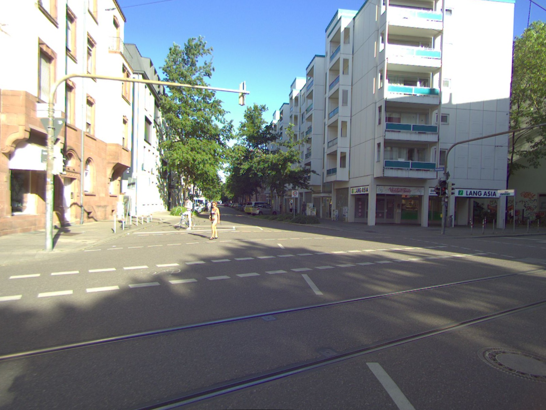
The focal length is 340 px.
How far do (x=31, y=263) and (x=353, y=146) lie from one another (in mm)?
27042

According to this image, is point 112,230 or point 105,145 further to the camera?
point 105,145

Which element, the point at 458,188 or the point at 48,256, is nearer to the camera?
the point at 48,256

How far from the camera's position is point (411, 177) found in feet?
91.8

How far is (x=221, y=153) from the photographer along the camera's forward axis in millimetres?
43498

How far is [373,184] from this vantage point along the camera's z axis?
27434 millimetres

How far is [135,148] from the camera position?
32328 mm

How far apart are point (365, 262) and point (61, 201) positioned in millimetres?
16555

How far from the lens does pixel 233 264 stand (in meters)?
7.87

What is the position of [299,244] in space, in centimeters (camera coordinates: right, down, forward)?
(91, 130, 1158)

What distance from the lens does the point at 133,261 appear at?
7.91 m

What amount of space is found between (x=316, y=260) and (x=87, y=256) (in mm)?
5985

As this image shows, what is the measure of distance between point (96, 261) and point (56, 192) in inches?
429

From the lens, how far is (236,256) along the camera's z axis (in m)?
8.90

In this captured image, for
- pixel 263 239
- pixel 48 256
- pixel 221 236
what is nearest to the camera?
pixel 48 256

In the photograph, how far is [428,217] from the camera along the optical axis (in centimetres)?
3313

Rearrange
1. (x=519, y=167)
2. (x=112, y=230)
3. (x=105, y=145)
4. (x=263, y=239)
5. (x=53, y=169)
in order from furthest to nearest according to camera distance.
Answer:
(x=519, y=167) > (x=105, y=145) > (x=112, y=230) > (x=263, y=239) > (x=53, y=169)

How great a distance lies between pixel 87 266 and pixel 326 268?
532 centimetres

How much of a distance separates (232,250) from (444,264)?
5.72 meters

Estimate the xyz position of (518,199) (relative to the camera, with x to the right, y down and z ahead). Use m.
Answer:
(29.25, -0.69, 41.38)

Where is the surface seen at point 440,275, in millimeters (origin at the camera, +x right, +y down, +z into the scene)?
(3584, 1458, 7378)

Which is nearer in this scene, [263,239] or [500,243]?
[263,239]

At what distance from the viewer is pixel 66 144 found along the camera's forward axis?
17.3 meters
